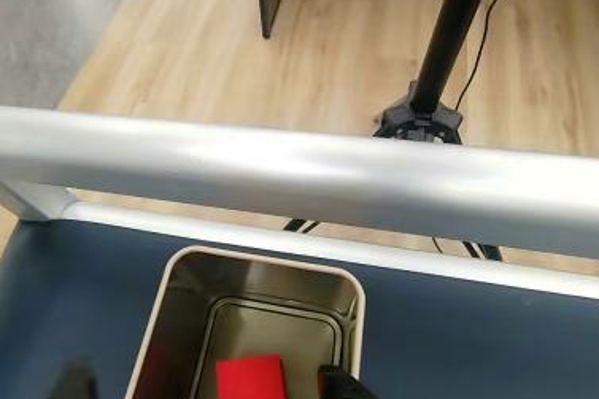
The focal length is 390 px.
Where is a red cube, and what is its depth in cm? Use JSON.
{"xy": [251, 395], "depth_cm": 17.4}
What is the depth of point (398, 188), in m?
0.144
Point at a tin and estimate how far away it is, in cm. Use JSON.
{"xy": [162, 315], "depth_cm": 14.9}
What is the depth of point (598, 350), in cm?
18.2
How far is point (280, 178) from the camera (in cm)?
15.1
